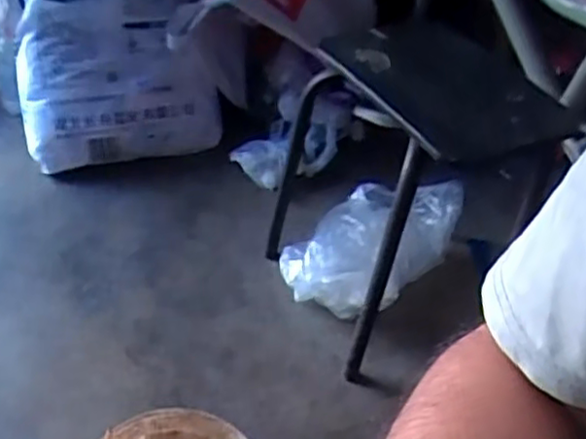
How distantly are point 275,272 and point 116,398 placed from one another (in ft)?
1.314

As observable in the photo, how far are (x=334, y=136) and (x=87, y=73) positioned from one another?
0.576 m

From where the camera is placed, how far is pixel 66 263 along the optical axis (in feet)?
4.110

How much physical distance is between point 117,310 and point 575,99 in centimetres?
84.6

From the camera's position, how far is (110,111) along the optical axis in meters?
1.507

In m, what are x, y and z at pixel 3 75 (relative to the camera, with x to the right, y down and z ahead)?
(-0.677, -0.338, 1.594)

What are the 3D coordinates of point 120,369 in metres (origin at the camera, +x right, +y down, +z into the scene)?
(-0.264, 0.231, 1.055)

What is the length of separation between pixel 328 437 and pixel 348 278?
27.0 cm

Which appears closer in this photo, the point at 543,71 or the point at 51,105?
the point at 543,71

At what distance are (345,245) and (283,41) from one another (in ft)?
2.416

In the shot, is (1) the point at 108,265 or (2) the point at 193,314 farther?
(1) the point at 108,265

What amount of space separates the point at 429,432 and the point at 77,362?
31.84 inches

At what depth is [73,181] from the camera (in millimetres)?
1455

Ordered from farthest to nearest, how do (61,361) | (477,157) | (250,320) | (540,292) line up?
1. (250,320)
2. (61,361)
3. (477,157)
4. (540,292)

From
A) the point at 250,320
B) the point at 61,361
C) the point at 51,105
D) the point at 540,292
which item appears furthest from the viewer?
the point at 51,105

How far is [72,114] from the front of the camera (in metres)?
1.463

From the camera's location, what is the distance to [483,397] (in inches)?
15.06

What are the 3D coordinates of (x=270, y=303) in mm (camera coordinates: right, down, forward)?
(-39, 147, 1215)

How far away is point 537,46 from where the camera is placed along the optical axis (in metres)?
1.312

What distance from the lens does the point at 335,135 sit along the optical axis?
1.606 meters

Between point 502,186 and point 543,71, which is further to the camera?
point 502,186

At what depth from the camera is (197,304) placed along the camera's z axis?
3.917 ft

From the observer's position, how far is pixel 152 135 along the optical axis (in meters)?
1.597
